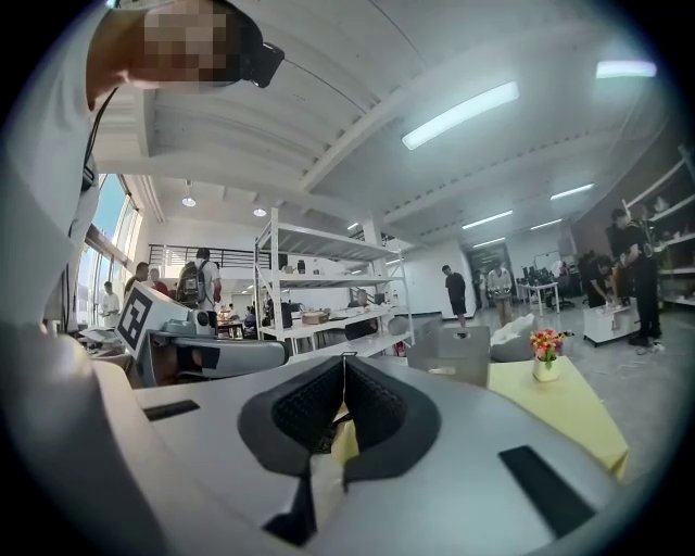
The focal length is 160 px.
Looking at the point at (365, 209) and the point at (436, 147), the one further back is the point at (365, 209).
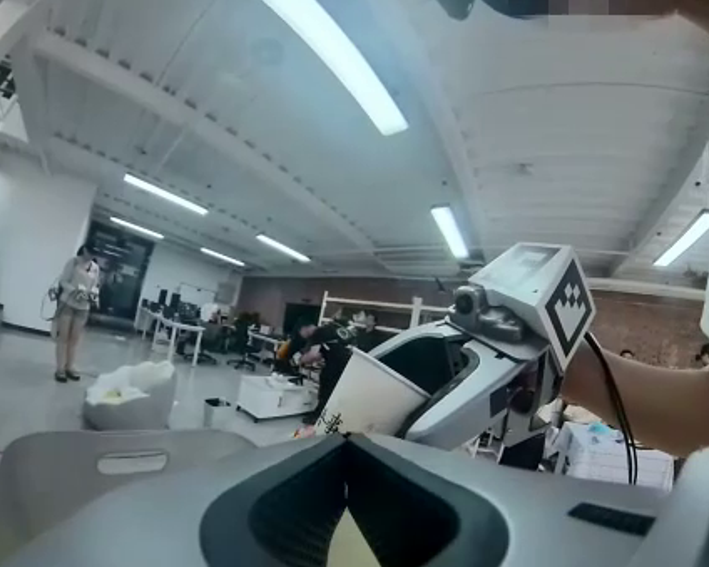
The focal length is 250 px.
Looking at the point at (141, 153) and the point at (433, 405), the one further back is the point at (141, 153).
